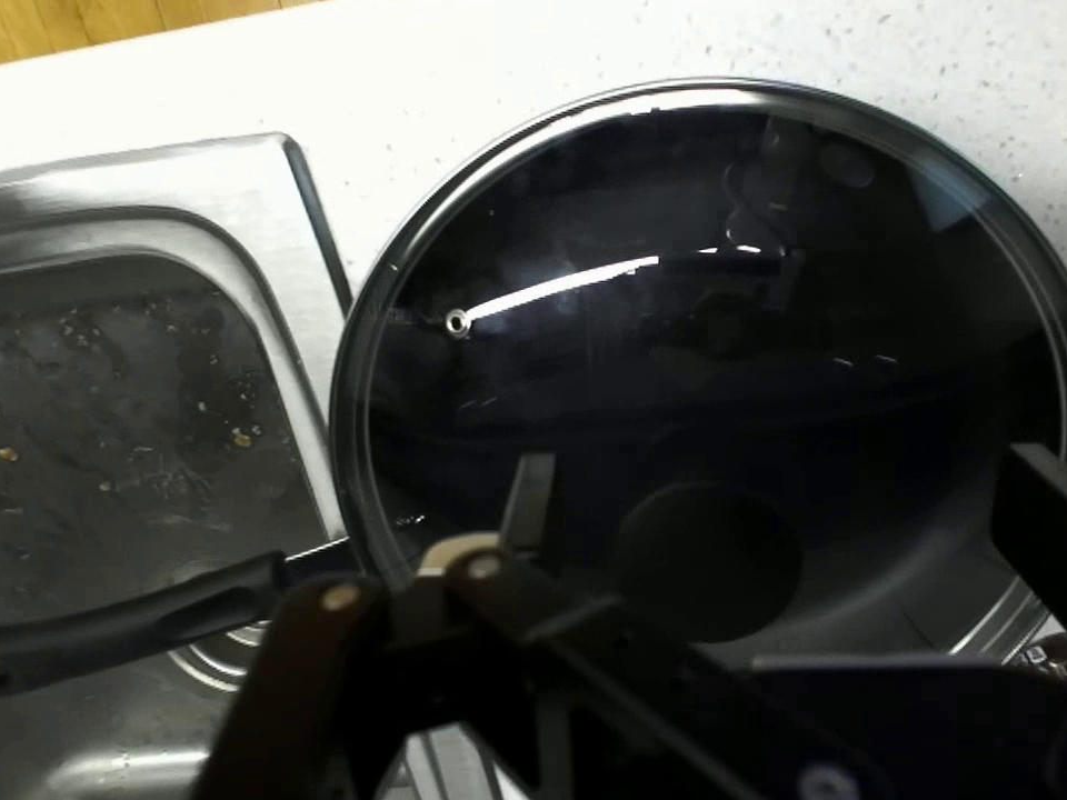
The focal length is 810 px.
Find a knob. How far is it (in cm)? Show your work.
Position in the image: (711, 561)
Endpoints: (626, 515), (786, 608)
Span in the image = √((786 − 626)² + (608 − 515)²) = 185 px
Physical span ≈ 5.6 cm
Distance from the camera = focal length × physical span ÷ span in the image = 810 × 5.6 ÷ 185 = 24.5 cm
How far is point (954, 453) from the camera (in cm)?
34.4
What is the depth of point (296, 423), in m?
0.38
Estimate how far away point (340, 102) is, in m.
0.32
